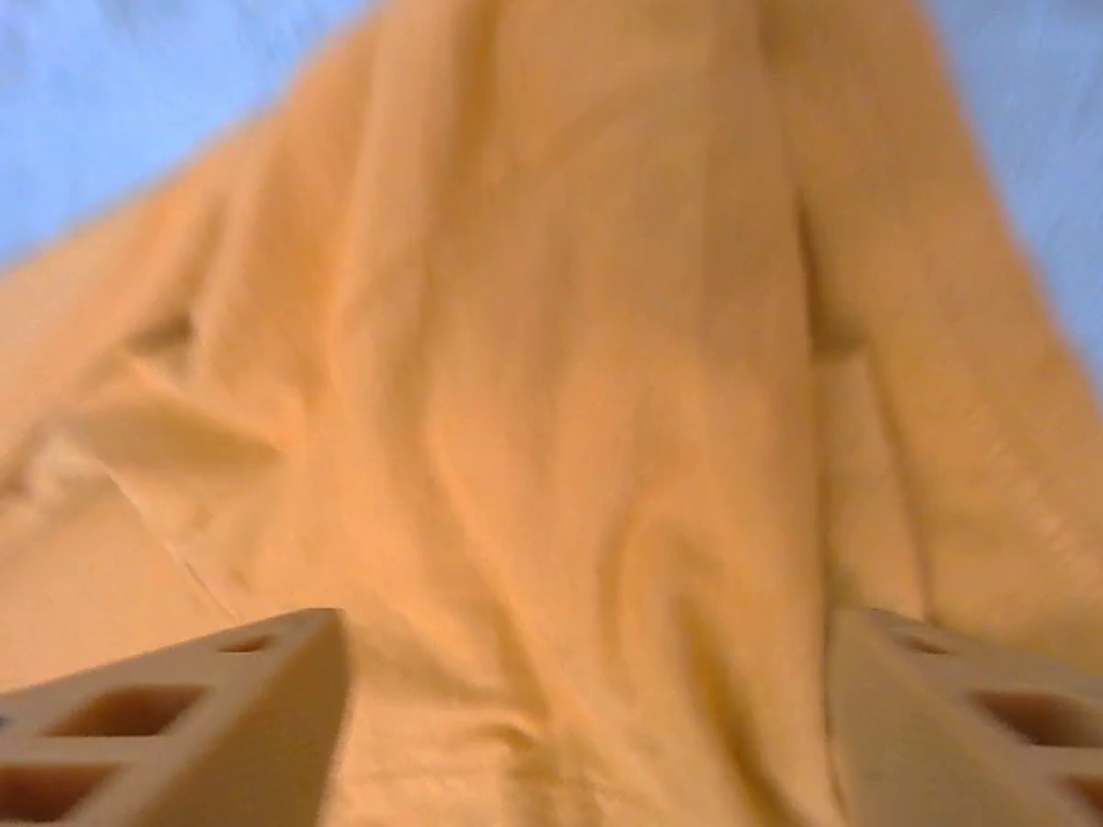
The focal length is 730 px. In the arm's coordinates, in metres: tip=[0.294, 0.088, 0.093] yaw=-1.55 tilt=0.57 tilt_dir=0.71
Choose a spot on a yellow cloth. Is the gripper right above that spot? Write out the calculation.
Yellow cloth: pixel (602, 339)
Spot straight below the gripper: (708, 528)
Error right in the picture ≈ -0.023 m
Error up in the picture ≈ 0.040 m
Picture right, in the arm's axes = (cos(yaw), sin(yaw)) = (cos(-1.55), sin(-1.55)) = (0.021, -1.000)
Picture up, in the arm's axes = (-sin(yaw), cos(yaw)) = (1.000, 0.021)
Move = error right · picture right + error up · picture up = -0.023 · (0.021, -1.000) + 0.040 · (1.000, 0.021) = (0.040, 0.024) m
Goal = tip + move = (0.294, 0.088) + (0.040, 0.024) = (0.334, 0.112) m
Distance to move = √(0.040² + 0.024²) = 0.047 m
Lined up (within 0.02 m)? 0.047 ≥ 0.02, so no
